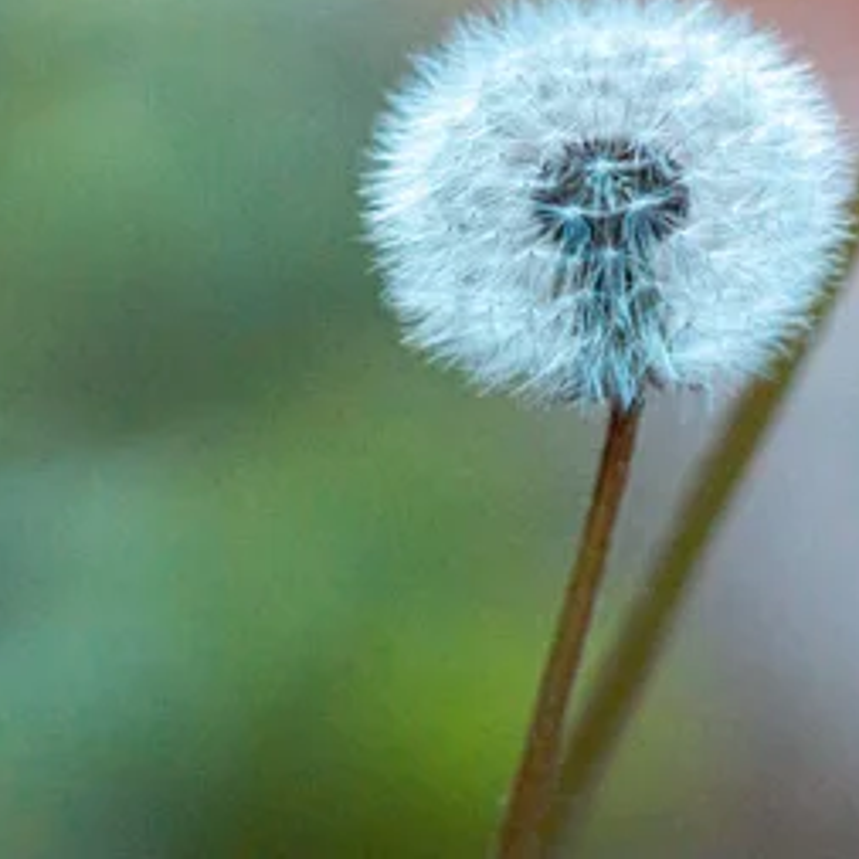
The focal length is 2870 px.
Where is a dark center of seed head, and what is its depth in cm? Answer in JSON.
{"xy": [609, 198], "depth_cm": 24.4}
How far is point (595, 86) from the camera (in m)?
0.25
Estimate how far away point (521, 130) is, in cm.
25.0
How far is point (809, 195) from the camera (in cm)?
24.0
